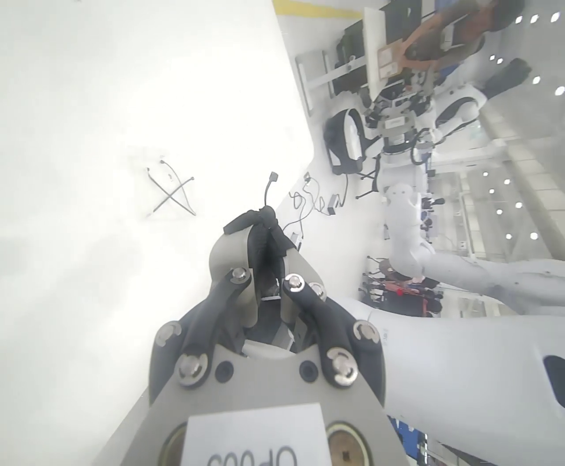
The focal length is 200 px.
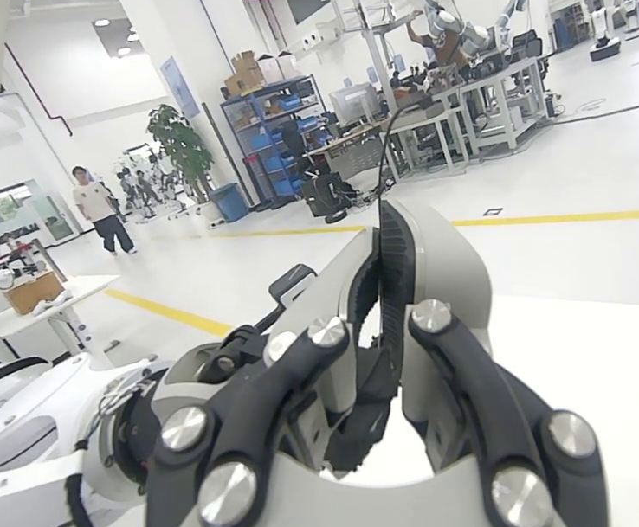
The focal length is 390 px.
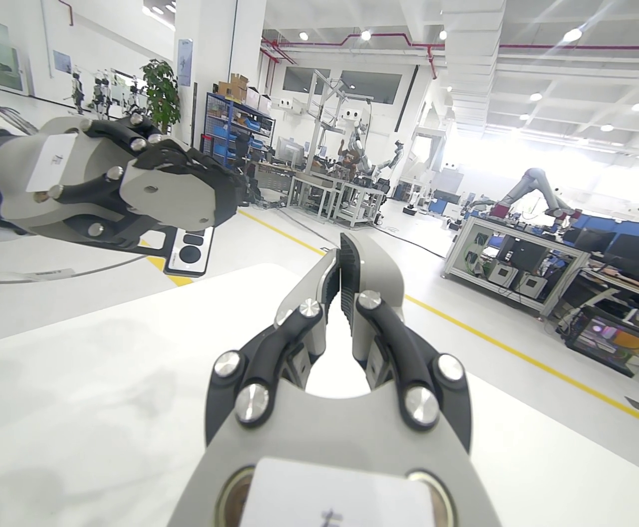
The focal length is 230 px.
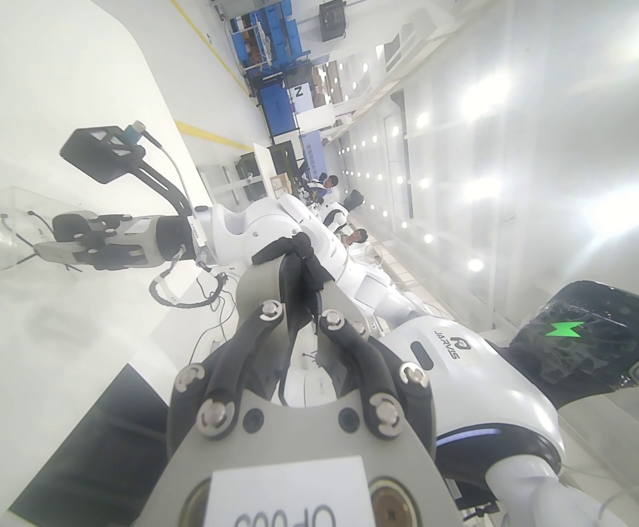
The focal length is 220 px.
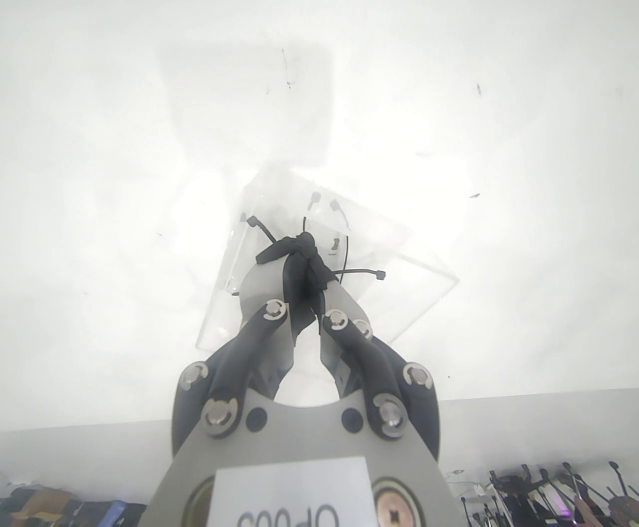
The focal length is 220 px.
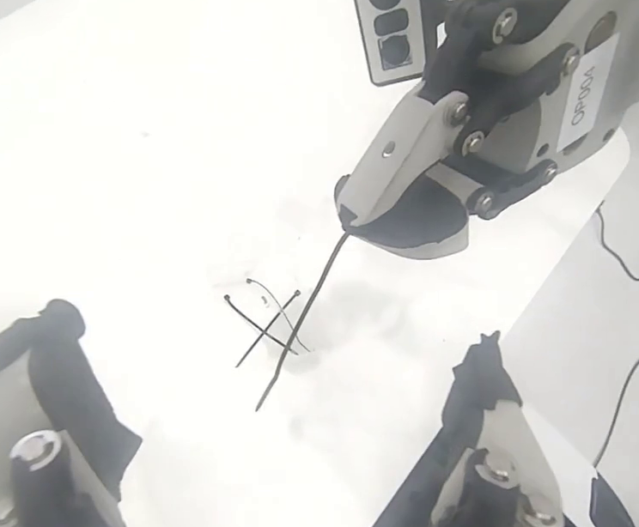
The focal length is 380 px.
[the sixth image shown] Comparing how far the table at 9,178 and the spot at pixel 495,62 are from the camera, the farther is the table at 9,178.
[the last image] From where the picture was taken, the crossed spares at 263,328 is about fourteen inches away.
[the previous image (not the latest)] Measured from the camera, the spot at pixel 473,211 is five inches away.
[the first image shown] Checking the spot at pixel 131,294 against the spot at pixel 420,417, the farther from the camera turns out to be the spot at pixel 420,417.
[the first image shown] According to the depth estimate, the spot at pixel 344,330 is three inches from the camera.
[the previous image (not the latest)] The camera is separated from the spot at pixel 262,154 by four inches.
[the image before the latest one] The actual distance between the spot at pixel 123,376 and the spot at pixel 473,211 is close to twelve inches.
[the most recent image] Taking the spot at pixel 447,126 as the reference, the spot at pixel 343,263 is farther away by ten inches.
